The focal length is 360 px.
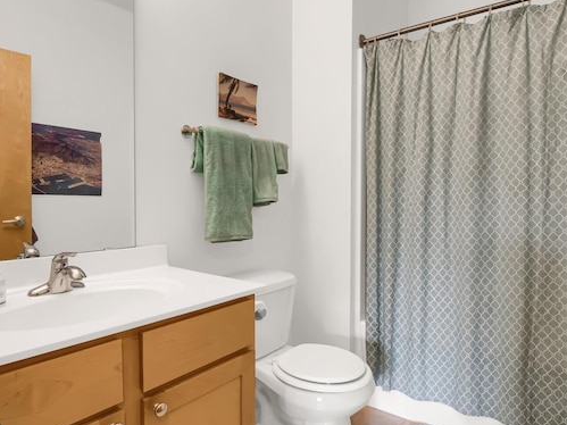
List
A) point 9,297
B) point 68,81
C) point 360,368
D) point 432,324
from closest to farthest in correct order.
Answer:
1. point 9,297
2. point 68,81
3. point 360,368
4. point 432,324

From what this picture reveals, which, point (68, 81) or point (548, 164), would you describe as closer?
point (68, 81)

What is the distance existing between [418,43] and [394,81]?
20 centimetres

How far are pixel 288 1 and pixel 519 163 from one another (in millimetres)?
1465

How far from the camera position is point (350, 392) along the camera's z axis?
126cm

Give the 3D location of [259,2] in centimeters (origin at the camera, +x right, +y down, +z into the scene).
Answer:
(-12, -108, 180)

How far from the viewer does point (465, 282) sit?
156 centimetres

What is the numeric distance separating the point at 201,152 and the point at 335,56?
93 centimetres

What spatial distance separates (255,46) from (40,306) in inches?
57.6

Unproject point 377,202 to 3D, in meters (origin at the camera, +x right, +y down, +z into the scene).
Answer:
(0.49, -0.05, 1.82)

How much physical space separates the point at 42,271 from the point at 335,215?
1.30 m

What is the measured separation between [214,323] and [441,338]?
3.90 feet

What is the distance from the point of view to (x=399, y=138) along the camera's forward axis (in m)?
1.76

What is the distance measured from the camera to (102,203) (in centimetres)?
124

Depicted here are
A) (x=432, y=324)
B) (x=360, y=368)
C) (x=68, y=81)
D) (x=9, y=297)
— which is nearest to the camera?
(x=9, y=297)

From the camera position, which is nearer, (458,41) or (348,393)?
(348,393)

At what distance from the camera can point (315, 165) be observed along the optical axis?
1.97m

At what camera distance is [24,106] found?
108 centimetres

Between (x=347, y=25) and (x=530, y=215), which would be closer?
(x=530, y=215)

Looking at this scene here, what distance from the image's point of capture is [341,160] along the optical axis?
1.87 metres

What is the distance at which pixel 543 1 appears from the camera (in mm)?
1767

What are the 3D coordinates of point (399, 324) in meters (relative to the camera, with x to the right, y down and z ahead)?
(0.57, 0.55, 1.77)

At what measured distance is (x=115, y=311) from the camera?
1.04m
